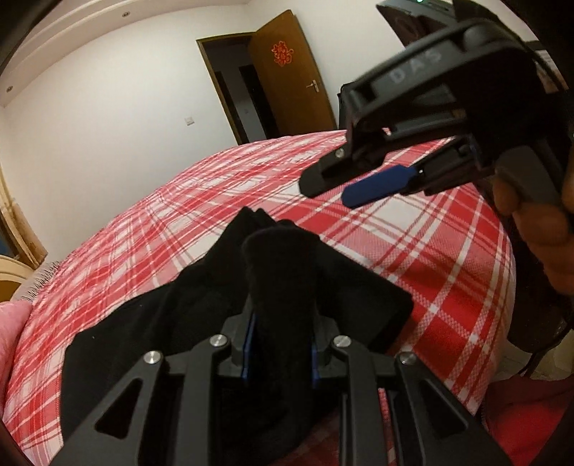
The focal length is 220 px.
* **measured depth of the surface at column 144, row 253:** 0.35 metres.
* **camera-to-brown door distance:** 2.01 metres.
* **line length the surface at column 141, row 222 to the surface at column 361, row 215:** 0.62 metres.
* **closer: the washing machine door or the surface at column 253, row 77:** No washing machine door visible.
